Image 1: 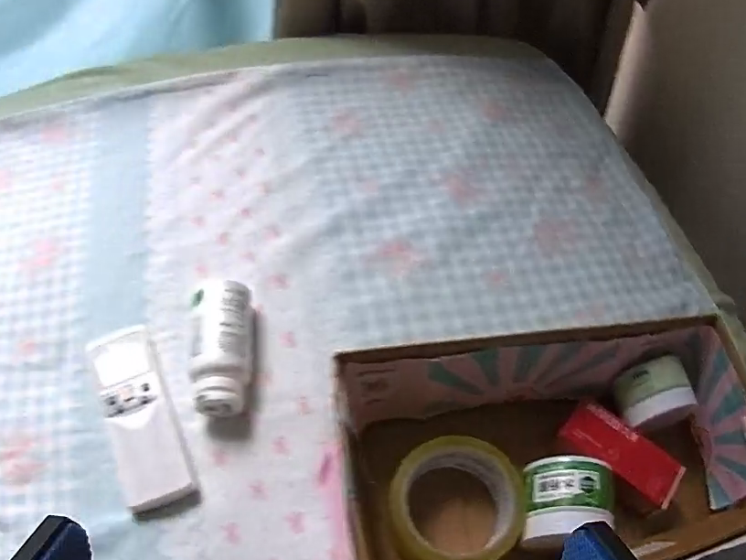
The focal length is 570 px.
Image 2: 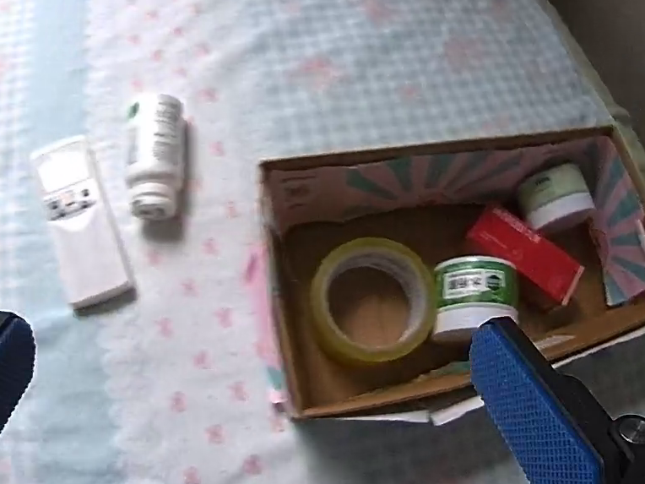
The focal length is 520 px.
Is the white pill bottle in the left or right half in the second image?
left

